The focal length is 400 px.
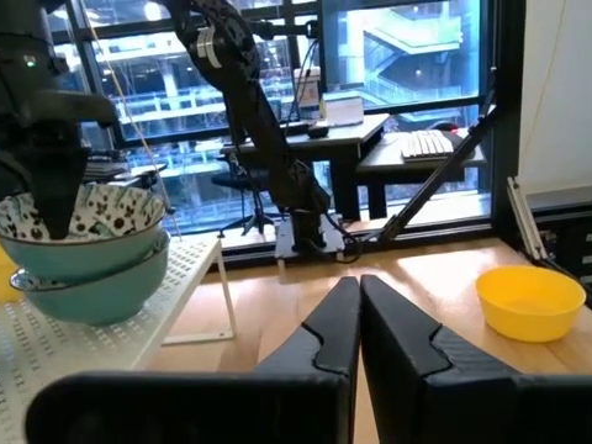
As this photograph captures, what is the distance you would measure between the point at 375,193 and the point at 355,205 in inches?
2.97

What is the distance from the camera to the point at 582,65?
2611 millimetres

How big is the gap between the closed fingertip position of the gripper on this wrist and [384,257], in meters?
0.619

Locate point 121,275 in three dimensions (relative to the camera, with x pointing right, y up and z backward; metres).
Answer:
(-0.127, -0.039, -0.299)

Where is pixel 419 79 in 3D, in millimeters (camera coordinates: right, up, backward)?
(1007, 1152, -3173)

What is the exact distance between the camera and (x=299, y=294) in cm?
63.1

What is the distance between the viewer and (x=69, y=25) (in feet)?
9.871

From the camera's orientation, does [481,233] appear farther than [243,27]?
Yes

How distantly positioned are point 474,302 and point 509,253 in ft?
0.600

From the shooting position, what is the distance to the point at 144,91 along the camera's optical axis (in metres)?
3.121

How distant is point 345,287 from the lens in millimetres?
95

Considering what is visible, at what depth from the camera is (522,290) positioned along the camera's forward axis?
1.634 feet

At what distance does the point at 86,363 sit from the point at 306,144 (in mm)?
942

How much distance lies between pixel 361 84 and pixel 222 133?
1.182m

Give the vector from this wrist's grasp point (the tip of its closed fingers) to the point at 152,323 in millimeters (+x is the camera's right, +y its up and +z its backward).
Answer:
(-135, -64, -227)

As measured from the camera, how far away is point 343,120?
57.81 inches

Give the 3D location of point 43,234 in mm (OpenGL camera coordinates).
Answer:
(-205, -11, -338)

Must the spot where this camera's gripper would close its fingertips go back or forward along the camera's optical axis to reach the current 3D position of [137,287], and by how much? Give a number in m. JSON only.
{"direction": "forward", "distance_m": 0.209}

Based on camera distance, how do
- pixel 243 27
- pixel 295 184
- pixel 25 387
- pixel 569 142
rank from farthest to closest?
pixel 569 142 → pixel 295 184 → pixel 243 27 → pixel 25 387

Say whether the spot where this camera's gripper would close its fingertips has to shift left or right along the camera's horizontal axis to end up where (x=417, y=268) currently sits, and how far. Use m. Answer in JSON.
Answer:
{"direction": "right", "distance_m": 0.185}

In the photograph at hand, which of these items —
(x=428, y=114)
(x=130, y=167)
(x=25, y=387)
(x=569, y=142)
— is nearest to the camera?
(x=25, y=387)

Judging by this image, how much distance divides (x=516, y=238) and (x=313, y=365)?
73.7 centimetres

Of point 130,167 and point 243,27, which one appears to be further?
point 130,167

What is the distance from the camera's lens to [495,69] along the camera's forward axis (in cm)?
63.4

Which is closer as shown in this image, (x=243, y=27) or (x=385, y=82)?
(x=243, y=27)

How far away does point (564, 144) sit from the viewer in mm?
2793

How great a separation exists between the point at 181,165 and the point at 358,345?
10.984ft
